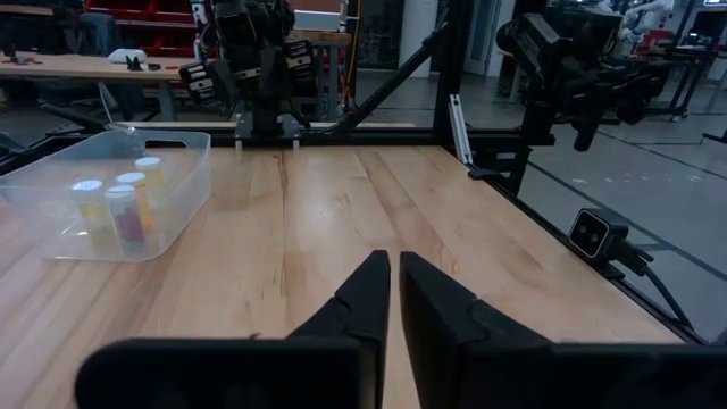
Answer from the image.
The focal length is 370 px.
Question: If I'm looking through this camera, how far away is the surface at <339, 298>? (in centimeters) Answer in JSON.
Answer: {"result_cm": 7.5}

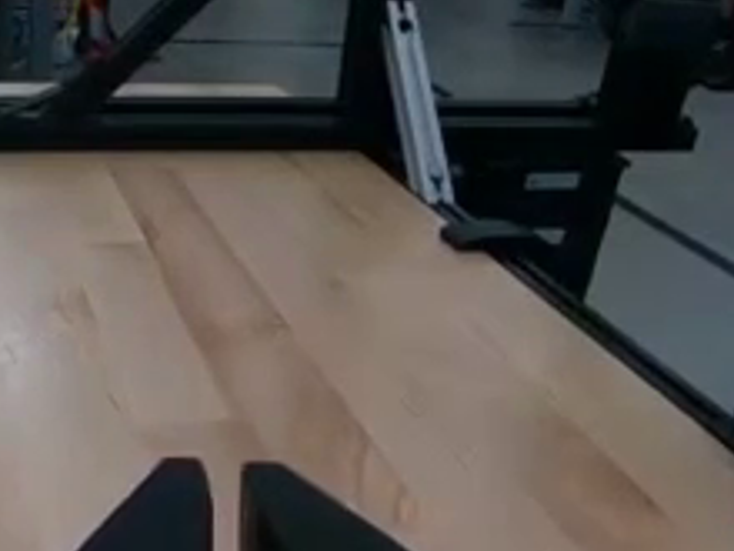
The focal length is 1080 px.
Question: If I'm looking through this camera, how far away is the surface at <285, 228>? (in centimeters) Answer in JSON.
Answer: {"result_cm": 64.9}

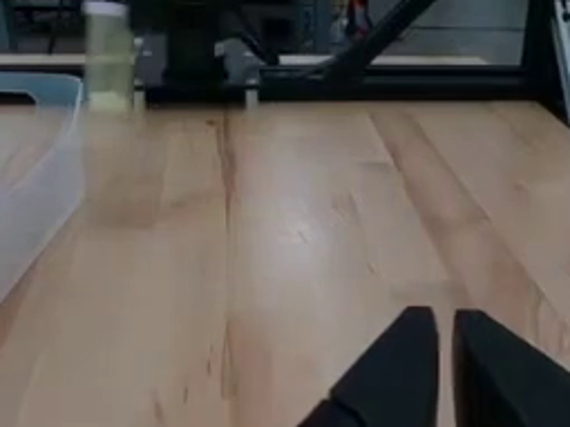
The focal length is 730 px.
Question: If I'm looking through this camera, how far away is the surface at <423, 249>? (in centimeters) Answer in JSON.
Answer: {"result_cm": 47.1}

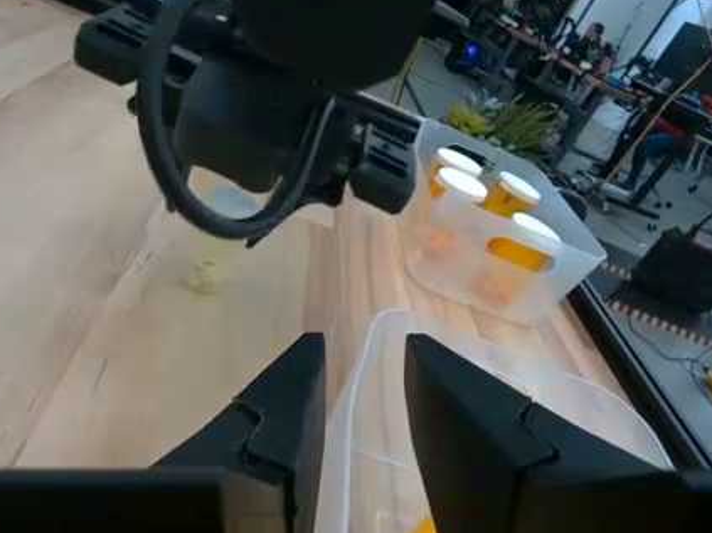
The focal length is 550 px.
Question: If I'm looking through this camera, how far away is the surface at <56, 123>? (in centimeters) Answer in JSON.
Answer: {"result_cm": 40.5}

